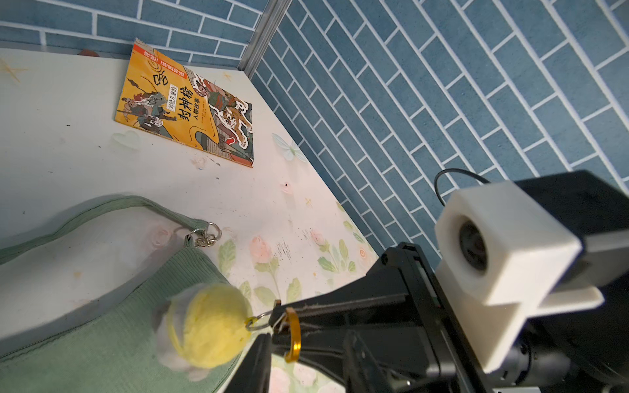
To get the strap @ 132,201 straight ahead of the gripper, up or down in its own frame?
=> down
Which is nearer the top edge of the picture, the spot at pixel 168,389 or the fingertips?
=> the fingertips
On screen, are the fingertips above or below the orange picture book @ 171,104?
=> below
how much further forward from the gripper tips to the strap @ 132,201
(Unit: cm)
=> 20.4
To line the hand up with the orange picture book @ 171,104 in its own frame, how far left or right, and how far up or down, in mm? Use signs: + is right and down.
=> [-242, -70]
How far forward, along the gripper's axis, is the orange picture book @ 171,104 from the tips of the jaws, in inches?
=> 14.5
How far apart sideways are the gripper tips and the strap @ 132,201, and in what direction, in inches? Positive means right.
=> -9.1
